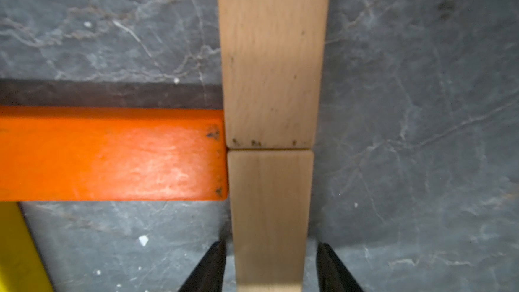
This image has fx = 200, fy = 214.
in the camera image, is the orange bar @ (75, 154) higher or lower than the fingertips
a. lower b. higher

b

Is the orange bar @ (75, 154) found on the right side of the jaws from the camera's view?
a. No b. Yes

a

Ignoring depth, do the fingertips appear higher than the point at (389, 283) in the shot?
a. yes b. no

a

